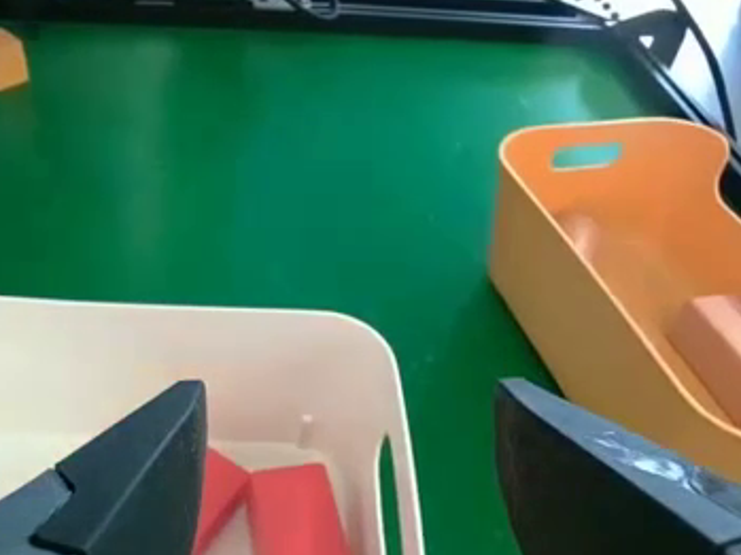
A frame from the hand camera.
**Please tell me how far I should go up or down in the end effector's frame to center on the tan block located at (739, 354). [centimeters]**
Down: 8.3 cm.

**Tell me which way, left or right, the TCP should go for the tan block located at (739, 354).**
Right.

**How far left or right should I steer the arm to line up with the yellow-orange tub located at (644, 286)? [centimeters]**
Right: 18.5 cm.

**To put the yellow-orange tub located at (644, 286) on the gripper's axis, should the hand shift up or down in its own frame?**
Down.

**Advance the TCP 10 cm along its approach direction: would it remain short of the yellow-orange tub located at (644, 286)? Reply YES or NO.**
YES.

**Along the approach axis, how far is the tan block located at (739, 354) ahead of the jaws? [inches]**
7.9 in.

